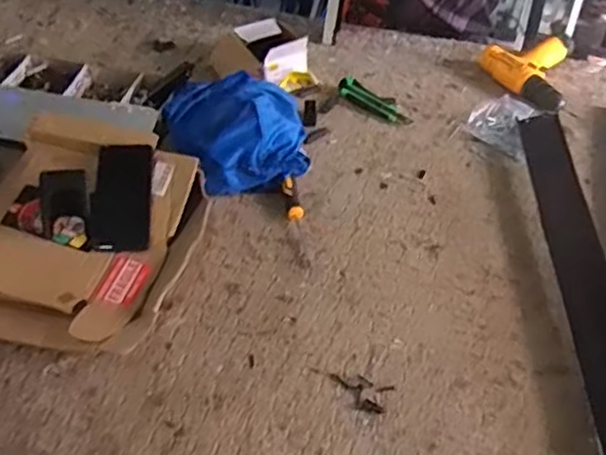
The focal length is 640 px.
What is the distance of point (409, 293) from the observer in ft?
2.867

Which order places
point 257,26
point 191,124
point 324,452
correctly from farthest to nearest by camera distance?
point 257,26 → point 191,124 → point 324,452

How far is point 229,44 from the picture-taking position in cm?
120.0

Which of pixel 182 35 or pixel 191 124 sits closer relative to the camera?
pixel 191 124

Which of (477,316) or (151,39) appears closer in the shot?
(477,316)

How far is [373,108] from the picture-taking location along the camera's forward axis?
45.67 inches

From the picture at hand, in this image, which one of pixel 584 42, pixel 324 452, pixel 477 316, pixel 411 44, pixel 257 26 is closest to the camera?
pixel 324 452

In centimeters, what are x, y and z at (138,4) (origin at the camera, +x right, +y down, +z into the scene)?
(-35.3, -48.1, 141.3)

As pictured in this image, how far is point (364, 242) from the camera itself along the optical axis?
0.936 metres

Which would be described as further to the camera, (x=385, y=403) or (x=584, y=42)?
(x=584, y=42)

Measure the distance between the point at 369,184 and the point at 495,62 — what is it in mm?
410

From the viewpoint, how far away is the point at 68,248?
0.878 meters

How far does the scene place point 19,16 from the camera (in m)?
1.338

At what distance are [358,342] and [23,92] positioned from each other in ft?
2.403

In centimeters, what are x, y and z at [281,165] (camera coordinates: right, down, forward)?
(-3.2, -9.5, 98.4)

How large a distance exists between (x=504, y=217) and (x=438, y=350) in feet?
0.935

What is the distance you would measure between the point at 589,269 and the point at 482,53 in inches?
21.96

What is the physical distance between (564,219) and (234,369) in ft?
1.821

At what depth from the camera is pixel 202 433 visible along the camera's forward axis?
2.375ft

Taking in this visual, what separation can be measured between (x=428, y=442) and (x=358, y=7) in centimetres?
103.3

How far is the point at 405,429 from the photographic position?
732mm

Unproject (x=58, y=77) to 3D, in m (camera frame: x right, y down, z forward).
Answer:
(-0.443, -0.271, 1.190)

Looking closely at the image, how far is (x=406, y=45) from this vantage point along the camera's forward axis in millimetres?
1321
